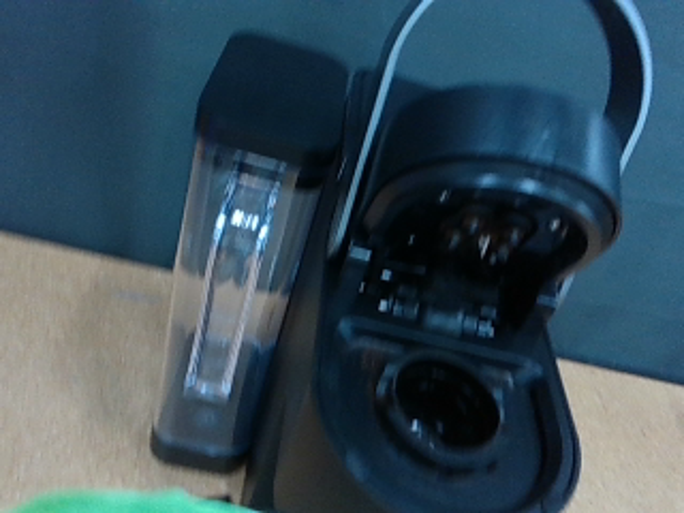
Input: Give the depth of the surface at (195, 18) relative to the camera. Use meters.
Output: About 0.549m
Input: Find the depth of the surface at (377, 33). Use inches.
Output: About 21.8in
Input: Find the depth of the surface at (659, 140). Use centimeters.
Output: About 62.8cm
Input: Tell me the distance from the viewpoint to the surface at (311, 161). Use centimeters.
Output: About 34.2cm
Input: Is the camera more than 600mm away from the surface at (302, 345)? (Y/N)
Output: N
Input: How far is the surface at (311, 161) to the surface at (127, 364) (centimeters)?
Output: About 32.4cm
